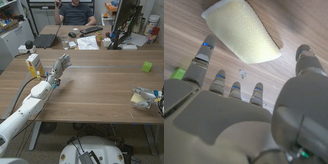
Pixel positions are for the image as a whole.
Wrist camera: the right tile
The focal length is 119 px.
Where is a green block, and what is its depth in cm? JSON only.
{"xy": [178, 72], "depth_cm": 36.7}
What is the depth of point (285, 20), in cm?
14.7
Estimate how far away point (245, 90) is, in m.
0.398
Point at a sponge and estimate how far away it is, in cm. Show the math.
Position in the image: (242, 29)
Endpoints: (219, 1), (260, 62)
Span in pixels = sqrt((260 - 219)^2 + (62 - 1)^2) = 73 px
Physical span: about 9.9 cm
Depth = focal length * physical span / span in pixels = 119 * 9.9 / 73 = 16.1 cm
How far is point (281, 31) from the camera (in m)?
0.163
